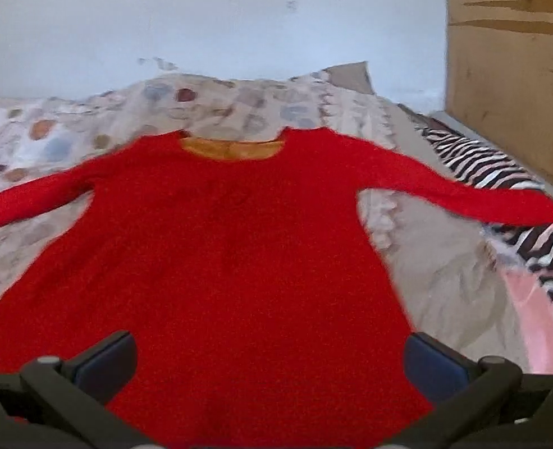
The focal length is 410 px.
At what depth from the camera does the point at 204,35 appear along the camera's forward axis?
1486mm

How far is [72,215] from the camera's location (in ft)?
1.788

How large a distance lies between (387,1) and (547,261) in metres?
1.308

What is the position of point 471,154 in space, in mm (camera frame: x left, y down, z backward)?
(-377, -138, -739)

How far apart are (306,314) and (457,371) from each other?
0.751 feet

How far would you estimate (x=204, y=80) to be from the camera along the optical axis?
0.887 m

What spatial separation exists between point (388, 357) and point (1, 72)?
201.4 cm

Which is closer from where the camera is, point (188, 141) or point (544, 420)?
point (544, 420)

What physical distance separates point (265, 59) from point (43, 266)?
132.7 centimetres

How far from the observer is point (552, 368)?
0.272 metres

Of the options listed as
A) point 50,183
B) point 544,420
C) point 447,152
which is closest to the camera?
point 544,420

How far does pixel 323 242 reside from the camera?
16.22 inches

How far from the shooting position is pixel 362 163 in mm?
600

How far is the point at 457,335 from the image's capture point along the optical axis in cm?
29.7

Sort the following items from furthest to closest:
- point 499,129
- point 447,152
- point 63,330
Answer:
point 499,129 → point 447,152 → point 63,330

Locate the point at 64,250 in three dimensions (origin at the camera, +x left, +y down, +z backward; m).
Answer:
(0.243, 0.028, -0.434)

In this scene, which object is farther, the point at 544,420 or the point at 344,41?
the point at 344,41

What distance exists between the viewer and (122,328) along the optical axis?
0.322 m

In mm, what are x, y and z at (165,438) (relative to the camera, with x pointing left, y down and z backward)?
(66, 127, -219)

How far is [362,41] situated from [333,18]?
14.3 centimetres

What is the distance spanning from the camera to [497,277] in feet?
1.249

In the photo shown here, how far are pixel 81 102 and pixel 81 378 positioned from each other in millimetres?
868
